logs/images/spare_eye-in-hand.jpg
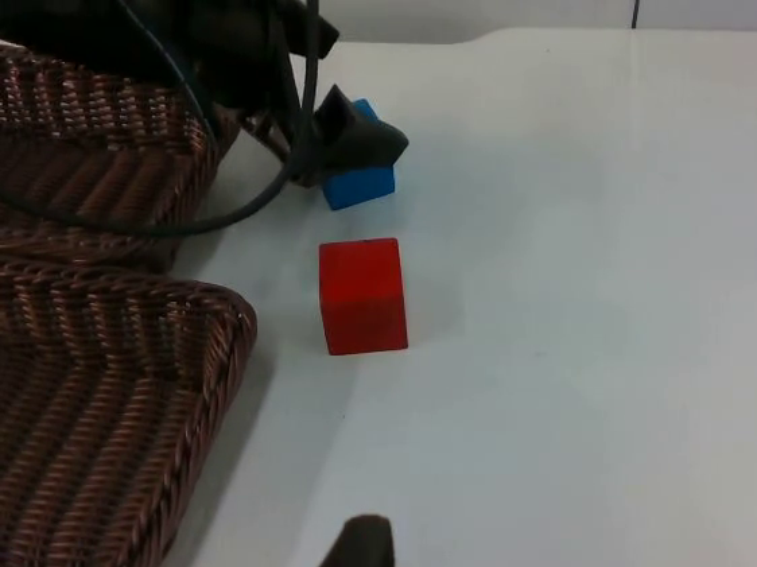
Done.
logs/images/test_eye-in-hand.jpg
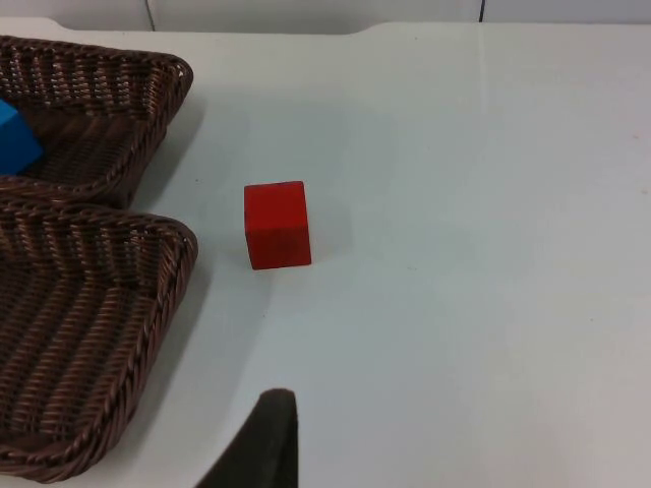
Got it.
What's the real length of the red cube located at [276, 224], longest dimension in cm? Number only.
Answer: 6.7
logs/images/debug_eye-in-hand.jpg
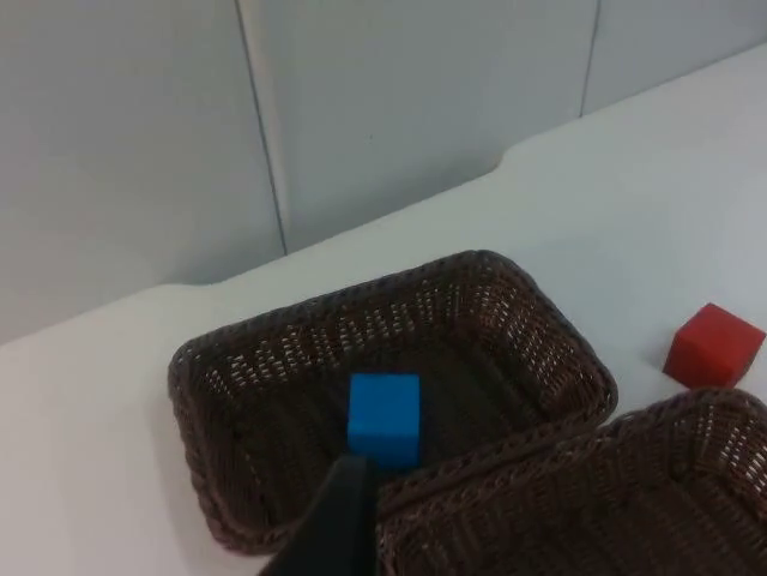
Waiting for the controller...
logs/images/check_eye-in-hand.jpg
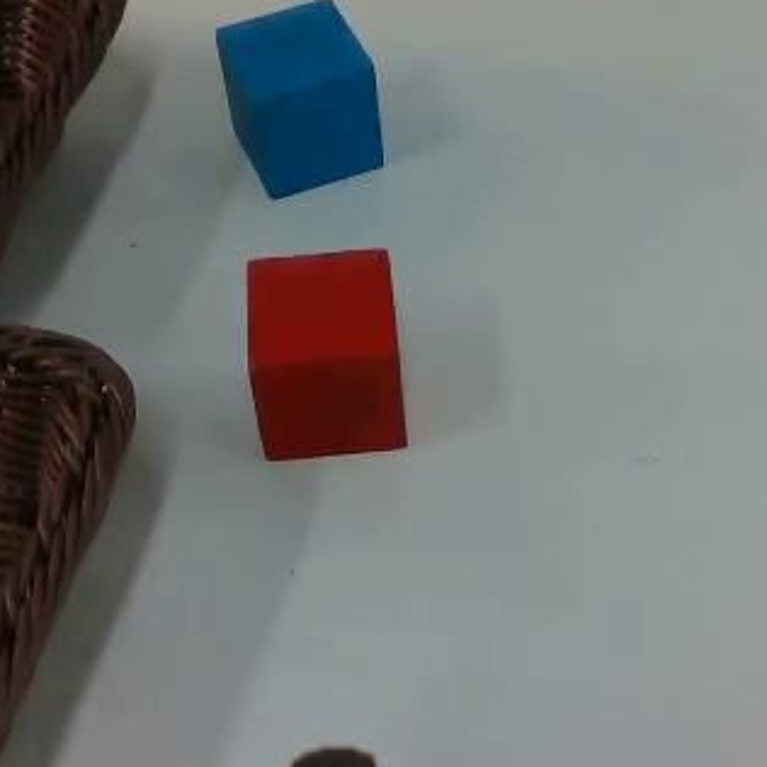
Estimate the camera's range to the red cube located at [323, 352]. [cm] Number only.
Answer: 46.3
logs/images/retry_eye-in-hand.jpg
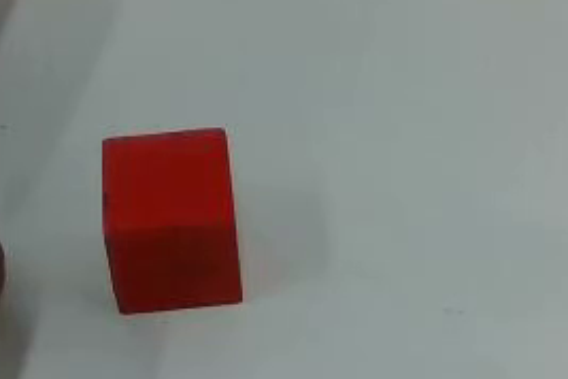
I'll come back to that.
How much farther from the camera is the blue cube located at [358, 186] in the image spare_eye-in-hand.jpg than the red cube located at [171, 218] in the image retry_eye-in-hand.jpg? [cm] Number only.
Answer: 11.2
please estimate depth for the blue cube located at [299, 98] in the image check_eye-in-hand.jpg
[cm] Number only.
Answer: 55.1
